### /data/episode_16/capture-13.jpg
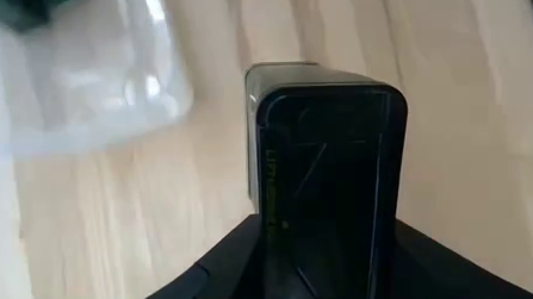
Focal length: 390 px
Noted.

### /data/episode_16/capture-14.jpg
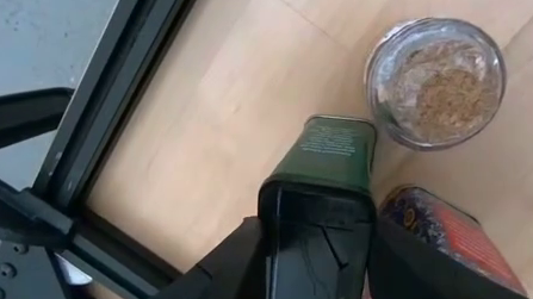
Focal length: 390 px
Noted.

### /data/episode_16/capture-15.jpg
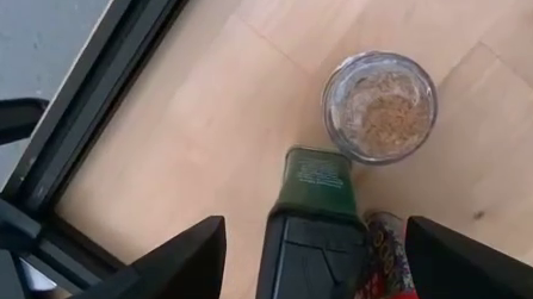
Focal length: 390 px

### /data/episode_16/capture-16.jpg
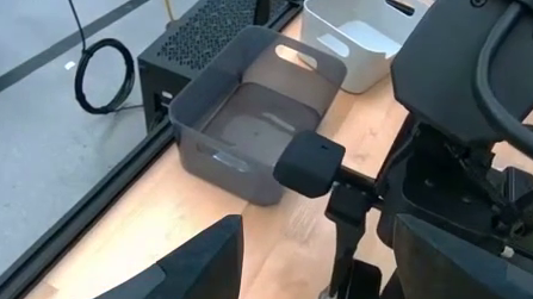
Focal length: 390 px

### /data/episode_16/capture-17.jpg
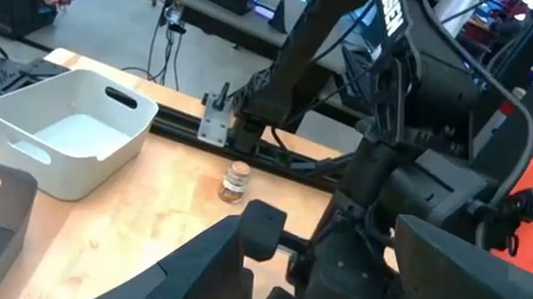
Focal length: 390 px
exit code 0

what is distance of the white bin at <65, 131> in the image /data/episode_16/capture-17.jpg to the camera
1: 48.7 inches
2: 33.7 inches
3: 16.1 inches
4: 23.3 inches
4
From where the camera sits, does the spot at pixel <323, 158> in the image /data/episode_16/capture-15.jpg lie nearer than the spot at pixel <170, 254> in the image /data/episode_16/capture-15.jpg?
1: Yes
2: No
2
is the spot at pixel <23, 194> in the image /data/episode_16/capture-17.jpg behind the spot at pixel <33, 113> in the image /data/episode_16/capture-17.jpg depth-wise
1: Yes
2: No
2
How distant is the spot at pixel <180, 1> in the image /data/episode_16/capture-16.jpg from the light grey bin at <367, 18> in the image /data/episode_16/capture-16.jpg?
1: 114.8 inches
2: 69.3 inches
2
